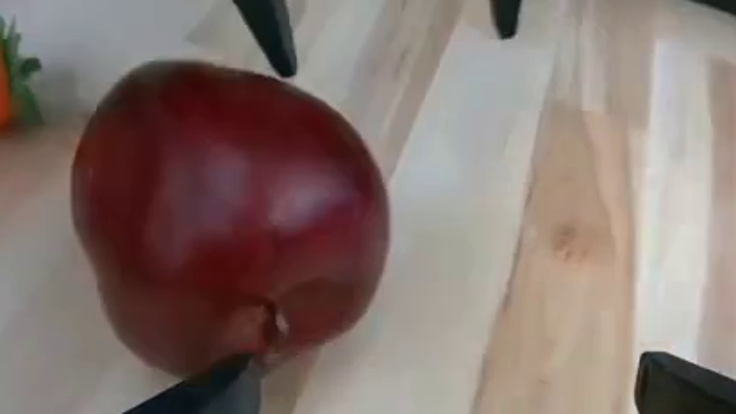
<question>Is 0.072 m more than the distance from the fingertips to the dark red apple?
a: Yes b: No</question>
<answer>a</answer>
